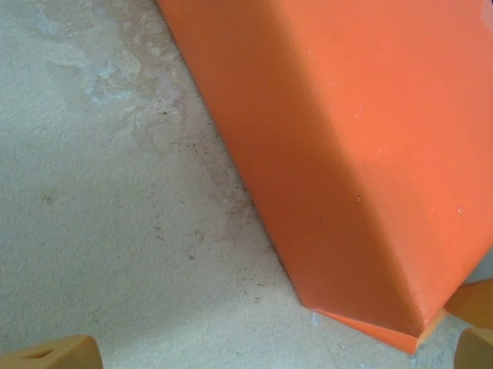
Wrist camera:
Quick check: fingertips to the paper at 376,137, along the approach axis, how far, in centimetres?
5.3 centimetres.
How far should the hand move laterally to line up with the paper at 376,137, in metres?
0.035 metres right.
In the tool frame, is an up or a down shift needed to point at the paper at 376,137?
Up.
